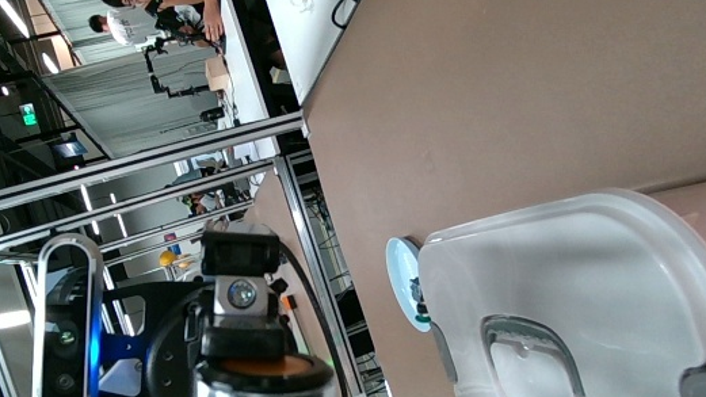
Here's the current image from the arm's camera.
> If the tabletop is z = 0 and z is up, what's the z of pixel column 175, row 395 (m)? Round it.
0.38 metres
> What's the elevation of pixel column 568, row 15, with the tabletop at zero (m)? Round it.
0.00 metres
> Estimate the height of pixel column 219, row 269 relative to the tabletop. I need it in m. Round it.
0.34 metres
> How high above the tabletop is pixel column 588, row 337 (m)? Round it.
0.15 metres
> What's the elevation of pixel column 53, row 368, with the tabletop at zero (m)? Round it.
0.43 metres
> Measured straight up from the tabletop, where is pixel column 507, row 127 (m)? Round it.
0.00 metres
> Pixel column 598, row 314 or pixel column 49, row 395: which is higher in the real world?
pixel column 49, row 395
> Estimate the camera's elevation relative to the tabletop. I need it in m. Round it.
0.34 metres
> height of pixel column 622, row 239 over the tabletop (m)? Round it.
0.15 metres
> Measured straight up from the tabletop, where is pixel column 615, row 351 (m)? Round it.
0.15 metres
